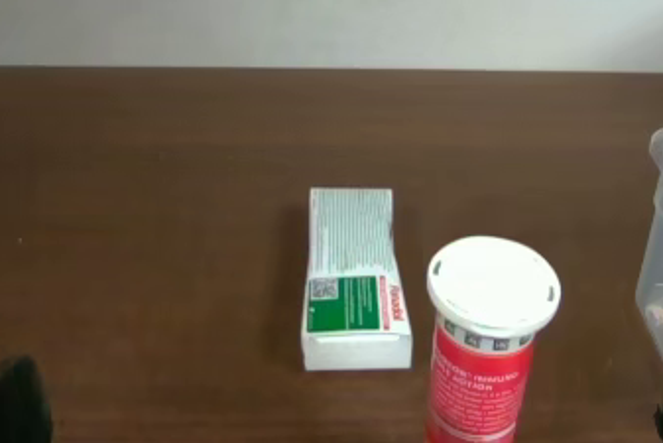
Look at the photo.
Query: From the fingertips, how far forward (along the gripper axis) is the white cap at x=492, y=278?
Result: about 6.3 cm
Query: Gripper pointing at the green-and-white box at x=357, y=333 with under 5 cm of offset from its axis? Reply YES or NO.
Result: NO
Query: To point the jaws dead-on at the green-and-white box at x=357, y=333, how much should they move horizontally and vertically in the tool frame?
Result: 0.1 cm left; 12.9 cm down
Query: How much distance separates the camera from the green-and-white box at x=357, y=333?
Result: about 29.4 cm
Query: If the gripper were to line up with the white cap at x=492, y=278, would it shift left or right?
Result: right
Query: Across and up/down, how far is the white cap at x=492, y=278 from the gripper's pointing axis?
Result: 3.4 cm right; 2.7 cm down
